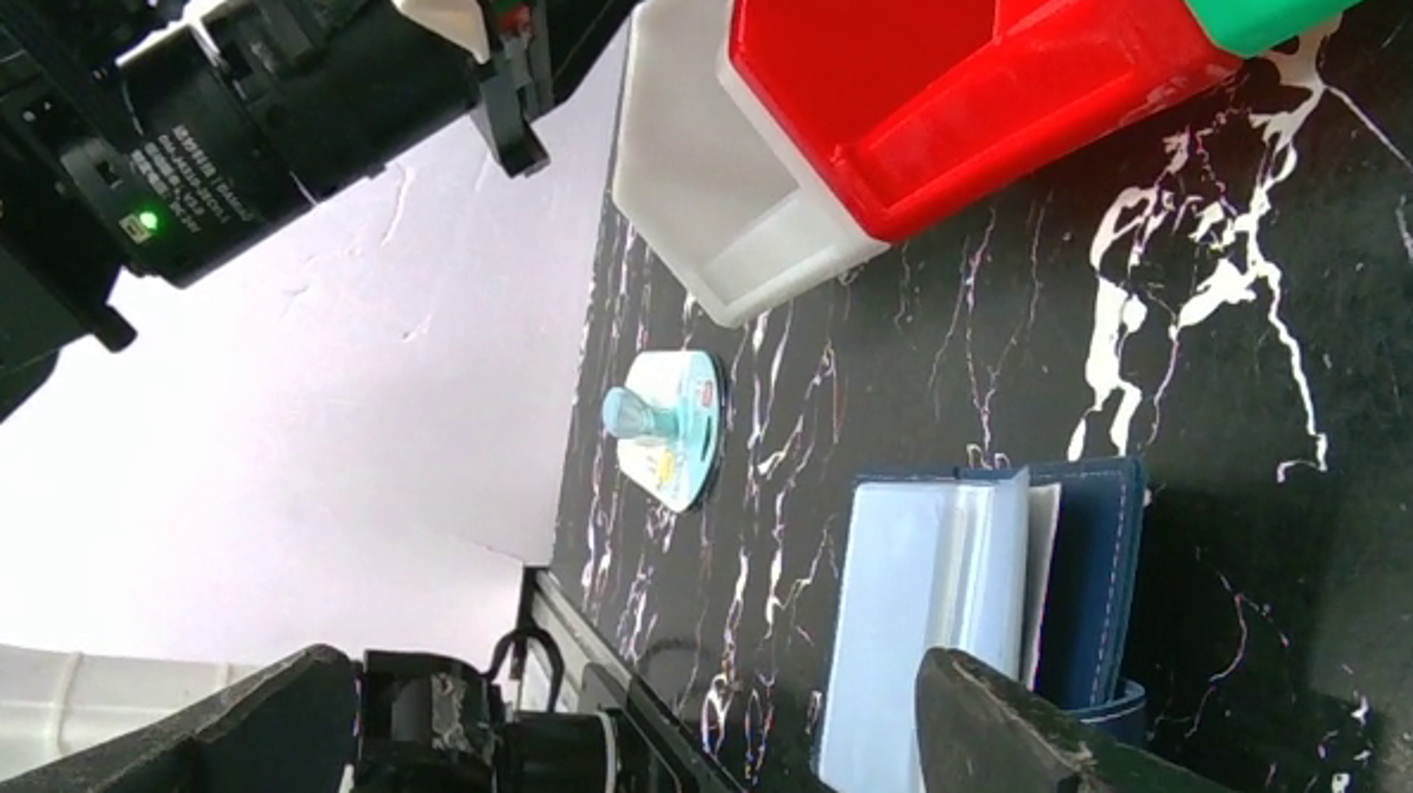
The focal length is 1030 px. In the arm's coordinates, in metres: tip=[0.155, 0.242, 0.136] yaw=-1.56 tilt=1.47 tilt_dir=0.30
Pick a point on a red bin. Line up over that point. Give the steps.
Red bin: pixel (1067, 51)
Spot straight below the gripper: (1279, 724)
Gap right in the picture: about 0.024 m, after correcting for the viewing angle (in raw pixels, the point is left of the landing spot)
Gap up in the picture: about 0.126 m
Picture right, in the arm's axes = (cos(yaw), sin(yaw)) = (cos(-1.56), sin(-1.56)) = (0.011, -1.000)
Picture up, in the arm's axes = (-sin(yaw), cos(yaw)) = (1.000, 0.011)
Move = gap right * picture right + gap up * picture up = 0.024 * (0.011, -1.000) + 0.126 * (1.000, 0.011) = (0.126, -0.023) m
New position = tip + move = (0.155, 0.242) + (0.126, -0.023) = (0.281, 0.219) m
Distance to move = sqrt(0.126^2 + (-0.023)^2) = 0.128 m
Lined up already (within 0.02 m)? 0.128 >= 0.02, so no
